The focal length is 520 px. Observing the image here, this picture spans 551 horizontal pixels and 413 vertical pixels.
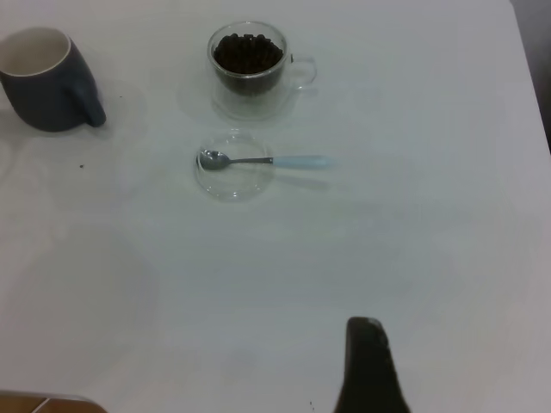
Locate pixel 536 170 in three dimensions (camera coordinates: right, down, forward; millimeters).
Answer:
(280, -43, 558)

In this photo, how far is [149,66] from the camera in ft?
2.114

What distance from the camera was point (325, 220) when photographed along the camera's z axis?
0.532 m

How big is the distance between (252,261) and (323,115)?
0.655 ft

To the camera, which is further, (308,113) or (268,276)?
(308,113)

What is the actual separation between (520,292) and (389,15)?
0.389 metres

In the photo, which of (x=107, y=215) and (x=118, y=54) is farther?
(x=118, y=54)

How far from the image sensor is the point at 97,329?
47.7 cm

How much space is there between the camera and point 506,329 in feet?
1.546

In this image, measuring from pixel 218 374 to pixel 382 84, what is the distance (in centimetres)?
38.1

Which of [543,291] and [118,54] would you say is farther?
[118,54]

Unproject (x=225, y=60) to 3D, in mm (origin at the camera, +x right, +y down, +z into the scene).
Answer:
(-49, -161, 562)

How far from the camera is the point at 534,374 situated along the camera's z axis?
45.1 centimetres

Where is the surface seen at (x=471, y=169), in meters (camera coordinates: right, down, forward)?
(0.213, -0.045, 0.561)

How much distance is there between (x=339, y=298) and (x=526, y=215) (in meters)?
0.211

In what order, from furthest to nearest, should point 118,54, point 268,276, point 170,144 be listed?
point 118,54 → point 170,144 → point 268,276

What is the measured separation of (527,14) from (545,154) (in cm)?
39.6

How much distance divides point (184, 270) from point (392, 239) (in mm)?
206

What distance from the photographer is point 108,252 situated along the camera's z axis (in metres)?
0.517

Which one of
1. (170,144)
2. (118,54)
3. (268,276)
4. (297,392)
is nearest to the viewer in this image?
(297,392)

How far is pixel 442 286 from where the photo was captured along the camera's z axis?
0.493 m

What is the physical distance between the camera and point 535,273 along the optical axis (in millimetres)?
498

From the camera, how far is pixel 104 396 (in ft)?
1.470
